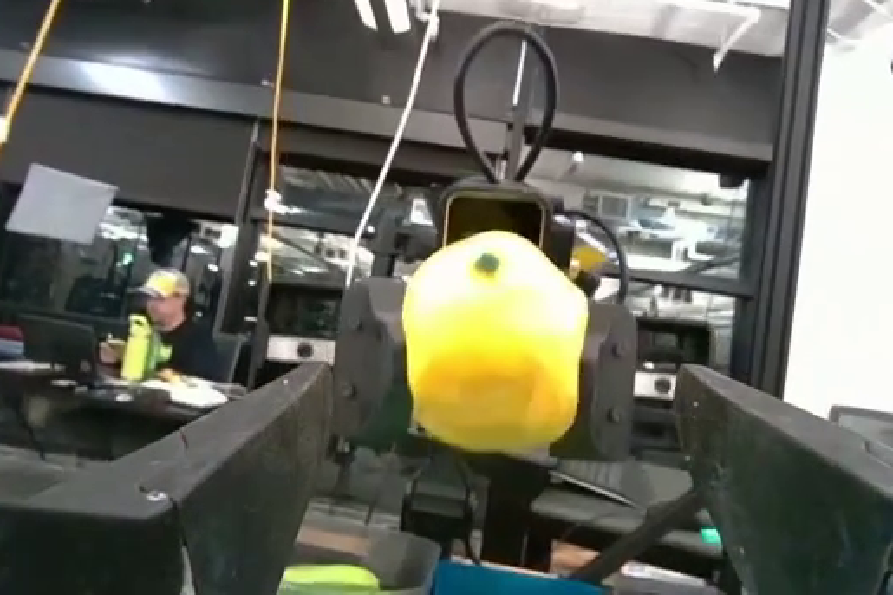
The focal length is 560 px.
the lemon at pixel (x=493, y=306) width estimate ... 4.2 cm
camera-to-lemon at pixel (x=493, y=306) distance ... 12.8 cm
